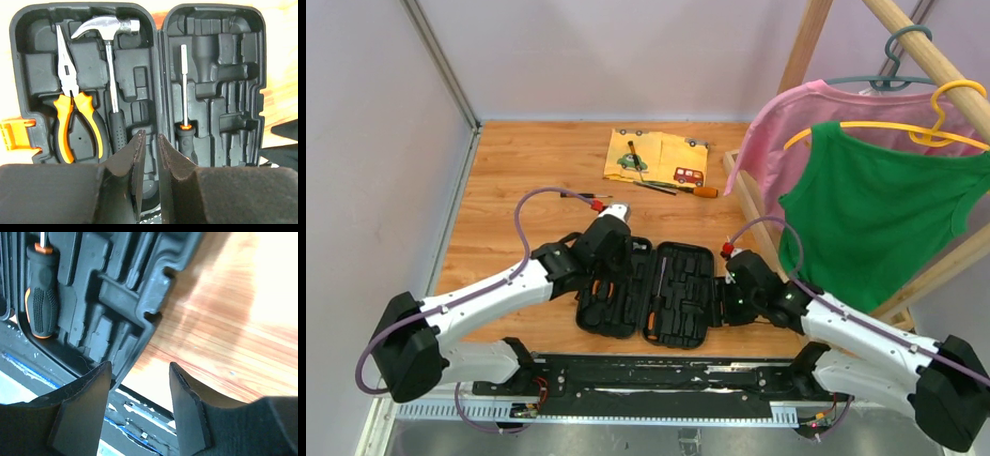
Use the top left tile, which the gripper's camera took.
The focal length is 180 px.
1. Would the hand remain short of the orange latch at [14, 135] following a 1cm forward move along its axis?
yes
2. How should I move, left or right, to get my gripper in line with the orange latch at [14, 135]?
left
